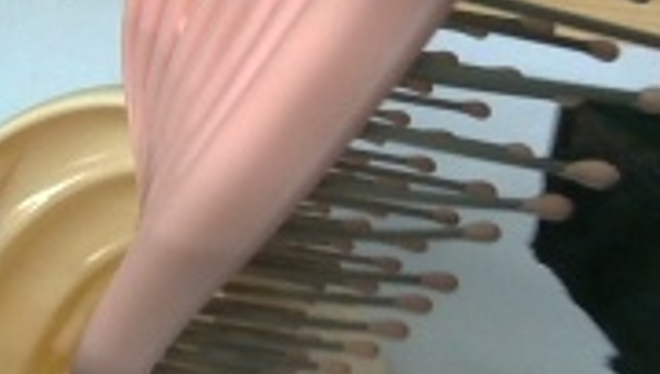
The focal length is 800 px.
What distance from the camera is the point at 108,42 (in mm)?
328

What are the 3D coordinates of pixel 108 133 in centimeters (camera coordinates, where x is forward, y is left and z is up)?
(17.2, 4.9, 1.2)

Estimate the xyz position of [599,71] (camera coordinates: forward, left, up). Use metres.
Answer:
(0.267, -0.083, 0.037)

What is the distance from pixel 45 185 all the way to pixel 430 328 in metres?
0.114

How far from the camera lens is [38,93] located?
321mm

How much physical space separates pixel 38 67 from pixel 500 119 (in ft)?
0.631

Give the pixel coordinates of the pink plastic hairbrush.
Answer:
(306, 23)

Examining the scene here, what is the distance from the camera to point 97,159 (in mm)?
174

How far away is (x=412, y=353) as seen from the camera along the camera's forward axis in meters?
0.230

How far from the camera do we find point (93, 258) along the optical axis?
179 millimetres

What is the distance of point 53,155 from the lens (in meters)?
0.173

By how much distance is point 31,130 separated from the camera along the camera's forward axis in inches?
6.73

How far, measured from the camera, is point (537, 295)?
0.232 metres
